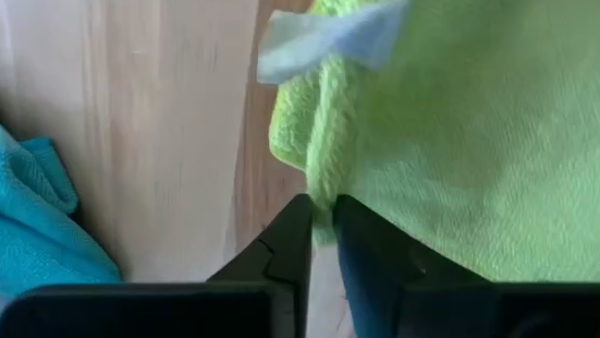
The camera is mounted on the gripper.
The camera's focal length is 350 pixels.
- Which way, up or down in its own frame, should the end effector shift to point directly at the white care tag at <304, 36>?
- Up.
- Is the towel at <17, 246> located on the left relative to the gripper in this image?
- Yes.
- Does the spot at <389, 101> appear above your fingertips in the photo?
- Yes.
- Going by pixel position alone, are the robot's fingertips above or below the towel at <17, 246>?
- Above.
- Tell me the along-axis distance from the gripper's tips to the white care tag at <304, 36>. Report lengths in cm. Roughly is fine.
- 2 centimeters.
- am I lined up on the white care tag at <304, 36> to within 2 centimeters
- No.
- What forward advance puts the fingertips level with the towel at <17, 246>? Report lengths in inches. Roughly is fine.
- 2 inches.
